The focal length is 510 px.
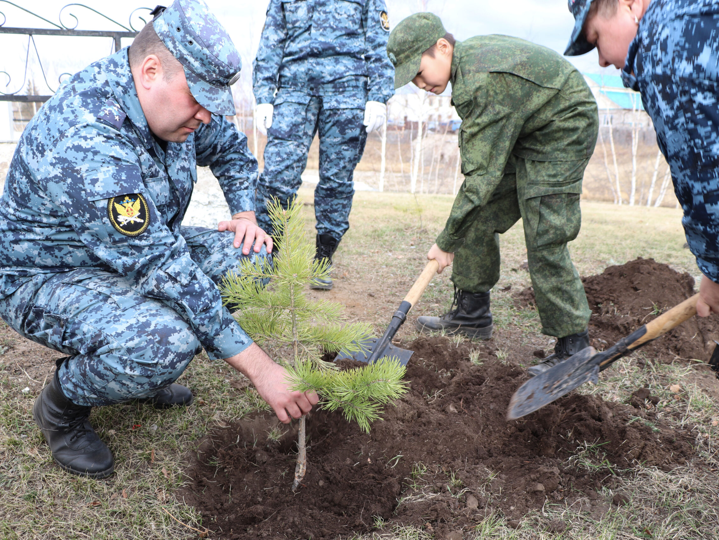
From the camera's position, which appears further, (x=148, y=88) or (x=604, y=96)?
(x=604, y=96)

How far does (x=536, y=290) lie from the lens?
9.51ft

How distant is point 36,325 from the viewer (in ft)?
6.60

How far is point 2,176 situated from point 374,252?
141 inches

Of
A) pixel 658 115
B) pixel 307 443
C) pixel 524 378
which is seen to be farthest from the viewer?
pixel 524 378

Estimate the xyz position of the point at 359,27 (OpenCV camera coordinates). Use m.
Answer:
(0.00, -1.99, 4.16)

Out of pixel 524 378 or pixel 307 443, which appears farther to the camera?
pixel 524 378

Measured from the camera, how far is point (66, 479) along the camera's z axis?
2.00 metres

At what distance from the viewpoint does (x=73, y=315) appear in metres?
1.92

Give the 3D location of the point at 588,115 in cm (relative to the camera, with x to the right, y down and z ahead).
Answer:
(123, -83, 270)

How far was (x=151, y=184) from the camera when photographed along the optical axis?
6.82 ft

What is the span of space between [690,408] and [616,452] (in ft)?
2.21

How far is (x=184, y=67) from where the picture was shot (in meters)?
1.81

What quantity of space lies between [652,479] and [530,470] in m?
0.48

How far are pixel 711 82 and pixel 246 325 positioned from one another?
163 cm

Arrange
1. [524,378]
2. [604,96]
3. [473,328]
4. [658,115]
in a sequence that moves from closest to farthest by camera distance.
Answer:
1. [658,115]
2. [524,378]
3. [473,328]
4. [604,96]

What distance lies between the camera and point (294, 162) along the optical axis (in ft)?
13.4

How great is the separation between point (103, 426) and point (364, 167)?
86.5 feet

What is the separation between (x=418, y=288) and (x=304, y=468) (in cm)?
107

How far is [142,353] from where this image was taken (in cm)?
184

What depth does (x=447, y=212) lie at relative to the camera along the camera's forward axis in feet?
31.3

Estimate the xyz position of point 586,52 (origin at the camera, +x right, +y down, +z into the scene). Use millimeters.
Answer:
(747, -715, 1659)

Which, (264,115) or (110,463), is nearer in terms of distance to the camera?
(110,463)
